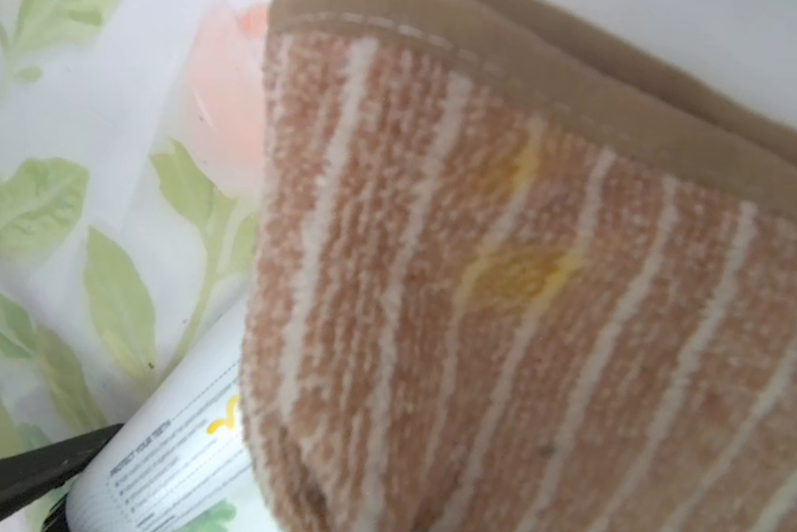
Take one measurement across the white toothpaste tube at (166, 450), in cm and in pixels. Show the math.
Actual span ≈ 3.6 cm
Opposite edges: (130, 419), (219, 497)
Apparent span = √((219 − 130)² + (497 − 419)²) = 118 px
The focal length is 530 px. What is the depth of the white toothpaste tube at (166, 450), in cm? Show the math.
Depth = focal length × actual span ÷ apparent span = 530 × 3.6 ÷ 118 = 16.2 cm
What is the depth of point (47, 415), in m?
0.199
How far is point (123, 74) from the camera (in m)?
0.159
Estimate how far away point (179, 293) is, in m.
0.169
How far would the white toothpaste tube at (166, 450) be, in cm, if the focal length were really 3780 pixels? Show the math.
Depth = focal length × actual span ÷ apparent span = 3780 × 3.6 ÷ 118 = 115.3 cm
